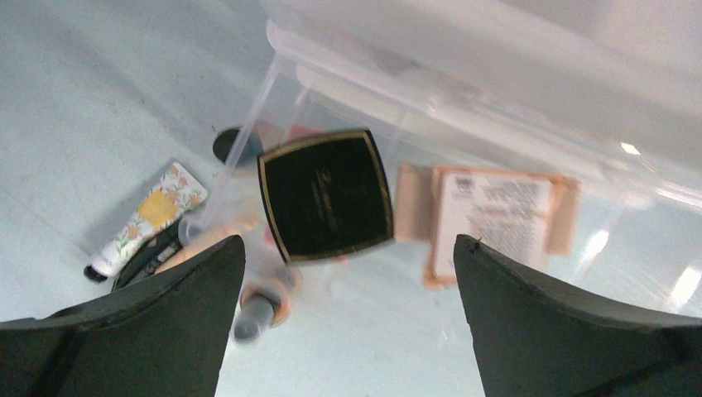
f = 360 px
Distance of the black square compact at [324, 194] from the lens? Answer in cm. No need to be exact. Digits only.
19
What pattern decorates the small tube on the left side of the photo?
It has a floral pattern on a white background.
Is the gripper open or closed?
The gripper is open, with a wide gap between its two fingers.
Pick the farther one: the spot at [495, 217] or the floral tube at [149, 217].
floral tube
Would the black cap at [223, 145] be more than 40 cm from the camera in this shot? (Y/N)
N.
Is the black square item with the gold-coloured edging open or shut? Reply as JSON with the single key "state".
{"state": "shut"}
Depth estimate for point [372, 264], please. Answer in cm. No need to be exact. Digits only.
30
